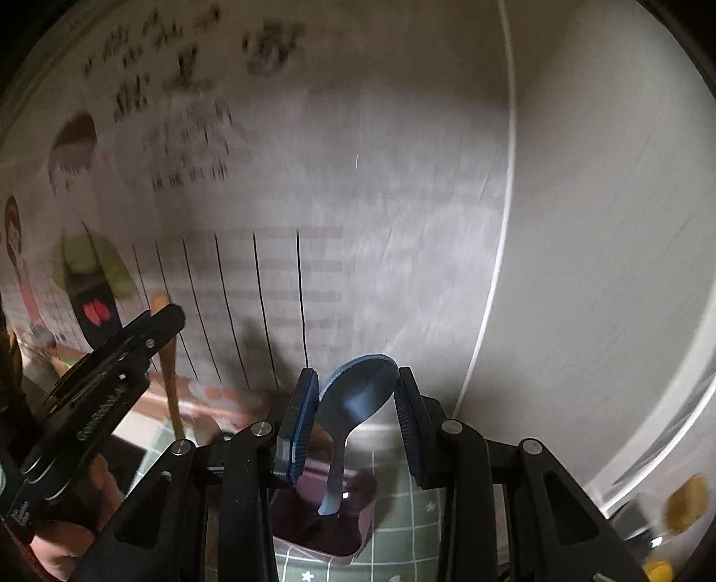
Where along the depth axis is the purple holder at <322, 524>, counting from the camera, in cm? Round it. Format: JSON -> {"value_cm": 21}
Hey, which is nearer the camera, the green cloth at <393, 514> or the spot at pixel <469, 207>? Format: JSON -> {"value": "spot at pixel <469, 207>"}
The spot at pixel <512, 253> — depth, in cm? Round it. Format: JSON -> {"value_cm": 21}
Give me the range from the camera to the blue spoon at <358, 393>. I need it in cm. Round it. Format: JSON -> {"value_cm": 12}
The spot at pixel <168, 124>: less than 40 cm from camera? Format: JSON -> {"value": true}
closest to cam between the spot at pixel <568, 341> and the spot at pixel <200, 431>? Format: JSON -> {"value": "spot at pixel <568, 341>"}
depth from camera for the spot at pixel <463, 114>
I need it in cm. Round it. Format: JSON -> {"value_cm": 17}
